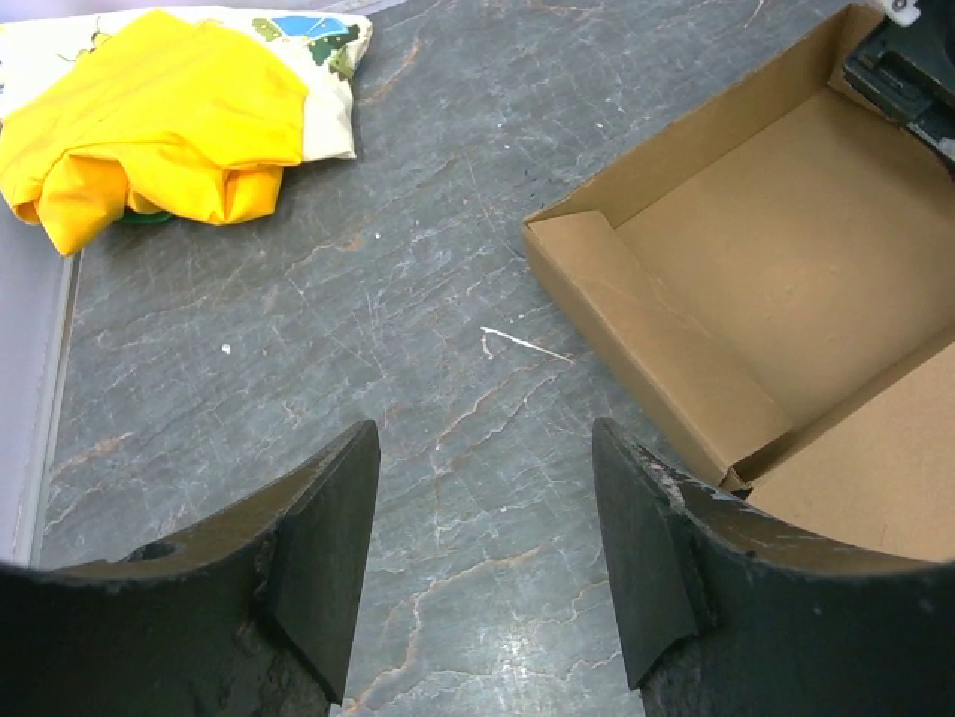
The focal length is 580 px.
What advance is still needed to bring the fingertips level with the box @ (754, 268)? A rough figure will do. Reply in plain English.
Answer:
Along the tool axis, the box sits beyond the tool tip by 20 centimetres.
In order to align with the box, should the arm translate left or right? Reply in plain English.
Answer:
Aligning the TCP with the box requires a shift to the right.
